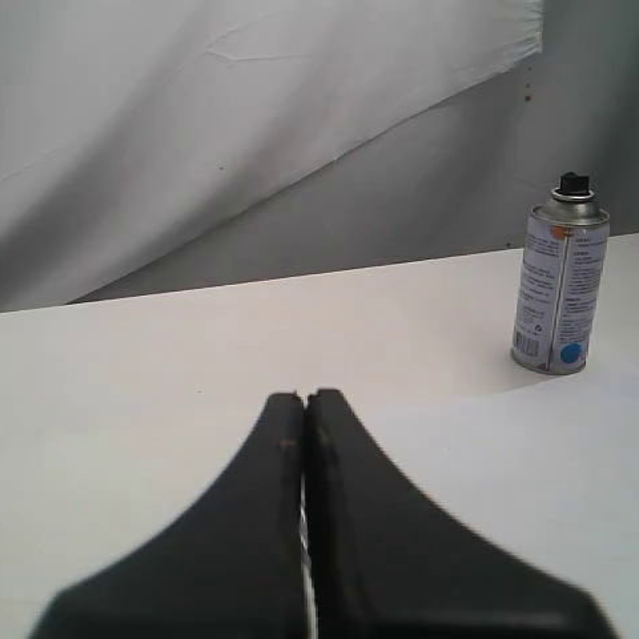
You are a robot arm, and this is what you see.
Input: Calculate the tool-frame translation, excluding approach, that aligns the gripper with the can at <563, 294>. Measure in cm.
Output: Right: 20.3cm, down: 11.0cm
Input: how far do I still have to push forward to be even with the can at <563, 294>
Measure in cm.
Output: 37.5cm
